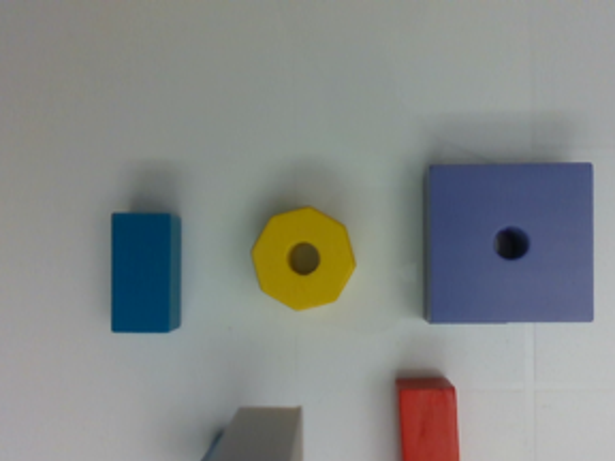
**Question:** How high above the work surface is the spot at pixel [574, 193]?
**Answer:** 2.9 cm

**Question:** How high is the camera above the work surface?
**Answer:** 35.3 cm

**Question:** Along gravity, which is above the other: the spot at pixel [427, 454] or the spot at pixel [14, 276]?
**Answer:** The spot at pixel [427, 454]

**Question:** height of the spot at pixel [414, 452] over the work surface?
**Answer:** 2.8 cm

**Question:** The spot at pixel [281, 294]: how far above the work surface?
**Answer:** 2.9 cm

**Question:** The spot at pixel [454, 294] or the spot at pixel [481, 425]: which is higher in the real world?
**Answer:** The spot at pixel [454, 294]

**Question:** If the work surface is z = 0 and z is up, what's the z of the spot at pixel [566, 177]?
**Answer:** 3.0 cm

